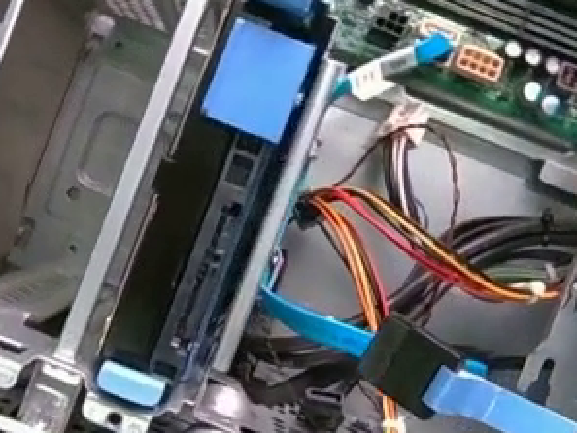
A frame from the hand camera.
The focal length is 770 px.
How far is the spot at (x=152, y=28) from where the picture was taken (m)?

0.327 meters

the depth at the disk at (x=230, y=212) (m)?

0.198 meters

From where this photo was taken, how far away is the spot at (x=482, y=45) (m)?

0.332 meters

